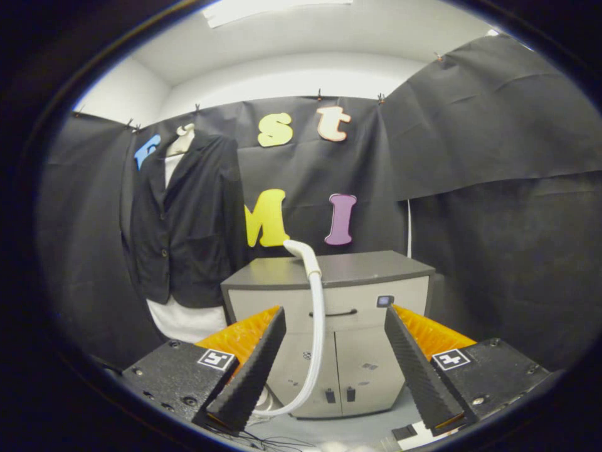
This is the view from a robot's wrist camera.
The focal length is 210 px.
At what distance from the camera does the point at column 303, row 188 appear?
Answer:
0.990 m.
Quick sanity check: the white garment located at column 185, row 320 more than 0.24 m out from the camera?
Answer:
Yes.
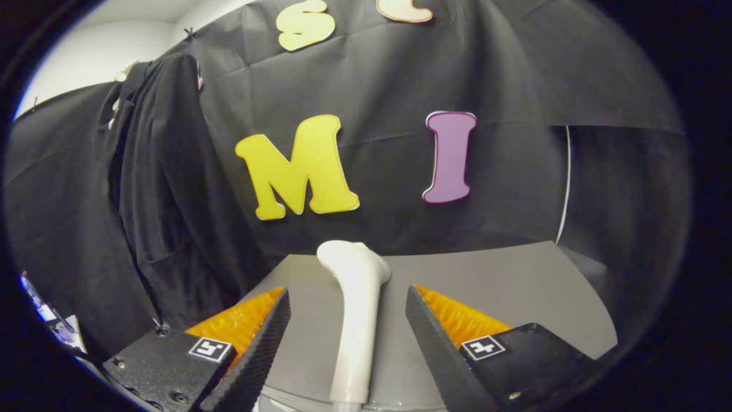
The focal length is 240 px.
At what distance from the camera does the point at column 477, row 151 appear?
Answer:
0.621 m.
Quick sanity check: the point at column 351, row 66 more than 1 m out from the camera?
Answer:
No.
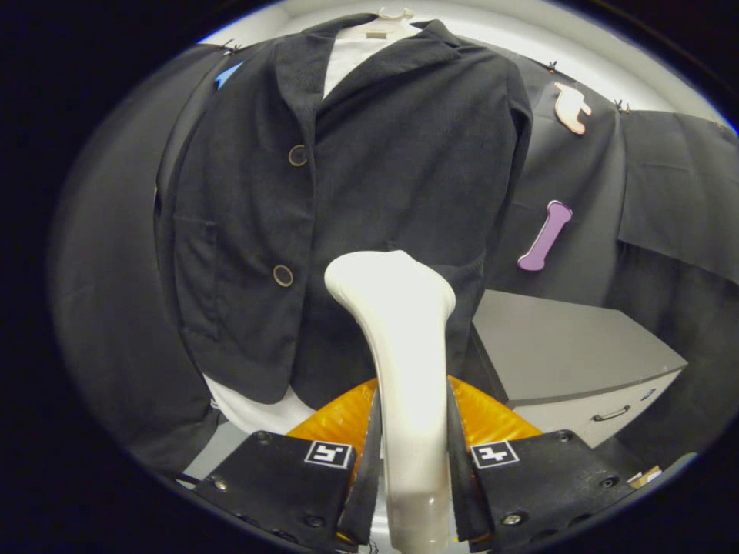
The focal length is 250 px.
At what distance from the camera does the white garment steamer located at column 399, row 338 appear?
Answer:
0.125 m.
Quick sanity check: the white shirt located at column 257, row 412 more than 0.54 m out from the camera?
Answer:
No.
